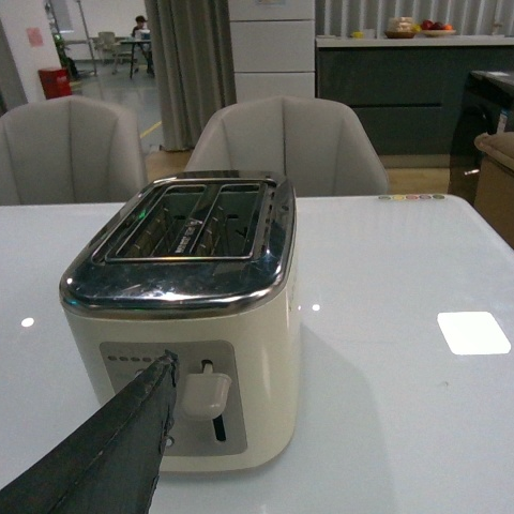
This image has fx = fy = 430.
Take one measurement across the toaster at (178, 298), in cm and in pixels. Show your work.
Physical size ≈ 27.2 cm
Edge pixels: (175, 175), (183, 472)
Size in the image = √((183 - 175)² + (472 - 175)²) = 297 px
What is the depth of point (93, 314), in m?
0.255
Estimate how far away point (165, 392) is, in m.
0.093
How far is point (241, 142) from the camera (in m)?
1.026
